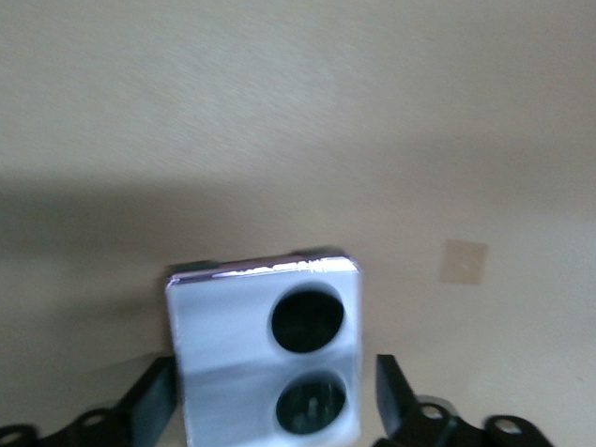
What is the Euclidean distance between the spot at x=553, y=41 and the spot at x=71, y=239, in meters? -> 0.246 m
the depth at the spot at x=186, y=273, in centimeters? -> 14.0 cm
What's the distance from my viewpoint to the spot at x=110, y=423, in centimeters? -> 10.4 cm
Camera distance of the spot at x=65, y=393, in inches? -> 5.6 in
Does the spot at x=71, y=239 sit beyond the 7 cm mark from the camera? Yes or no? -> Yes
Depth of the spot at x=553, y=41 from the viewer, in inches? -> 7.4 in
